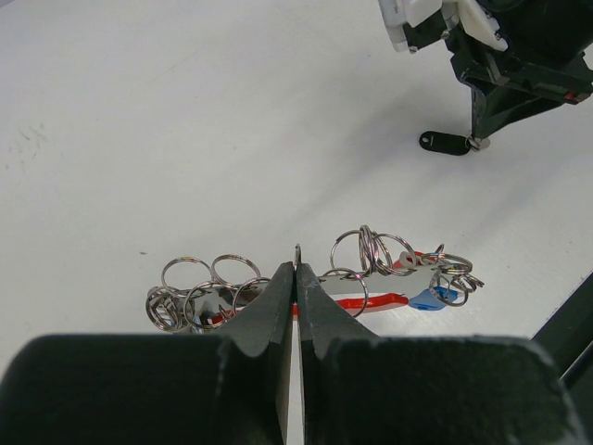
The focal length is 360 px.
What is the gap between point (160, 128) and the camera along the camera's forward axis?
1.258 ft

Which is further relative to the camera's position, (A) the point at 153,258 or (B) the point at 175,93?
(B) the point at 175,93

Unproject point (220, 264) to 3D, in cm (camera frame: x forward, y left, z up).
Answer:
(32.1, 6.9, -3.2)

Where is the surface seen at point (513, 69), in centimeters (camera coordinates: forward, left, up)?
(23.3, -13.9, 10.3)

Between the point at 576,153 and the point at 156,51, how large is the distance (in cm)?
46.2

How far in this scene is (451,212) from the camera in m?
0.325

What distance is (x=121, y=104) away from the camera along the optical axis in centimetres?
40.0

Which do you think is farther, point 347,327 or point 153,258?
point 153,258

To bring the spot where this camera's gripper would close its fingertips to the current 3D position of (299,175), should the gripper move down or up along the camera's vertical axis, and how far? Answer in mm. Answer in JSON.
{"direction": "up", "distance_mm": 68}

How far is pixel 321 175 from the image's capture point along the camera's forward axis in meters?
0.348

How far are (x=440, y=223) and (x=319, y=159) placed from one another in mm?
127

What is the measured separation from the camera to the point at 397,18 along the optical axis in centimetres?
21.2

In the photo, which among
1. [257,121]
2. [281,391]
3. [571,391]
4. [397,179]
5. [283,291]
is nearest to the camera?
[281,391]

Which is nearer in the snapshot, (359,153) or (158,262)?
(158,262)

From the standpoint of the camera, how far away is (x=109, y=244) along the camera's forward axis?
33.6cm

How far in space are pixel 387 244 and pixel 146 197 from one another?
0.761 feet

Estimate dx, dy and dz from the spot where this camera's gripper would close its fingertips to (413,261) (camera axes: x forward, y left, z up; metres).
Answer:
(0.016, -0.054, 0.002)

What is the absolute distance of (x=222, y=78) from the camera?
40.4 centimetres

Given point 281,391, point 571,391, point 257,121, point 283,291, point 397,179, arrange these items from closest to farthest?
1. point 281,391
2. point 283,291
3. point 571,391
4. point 397,179
5. point 257,121

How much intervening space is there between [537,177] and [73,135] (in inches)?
18.47

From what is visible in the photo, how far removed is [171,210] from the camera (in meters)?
0.345

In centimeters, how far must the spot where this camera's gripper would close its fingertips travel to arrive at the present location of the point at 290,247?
17.3

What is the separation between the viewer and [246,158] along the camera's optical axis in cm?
36.1

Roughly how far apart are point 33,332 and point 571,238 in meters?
0.470

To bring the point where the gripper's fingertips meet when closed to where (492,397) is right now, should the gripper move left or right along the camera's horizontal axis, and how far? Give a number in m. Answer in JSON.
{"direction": "right", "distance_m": 0.018}

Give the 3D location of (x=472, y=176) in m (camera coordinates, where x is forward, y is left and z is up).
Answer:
(0.337, -0.162, 0.048)

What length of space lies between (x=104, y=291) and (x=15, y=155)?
196 mm
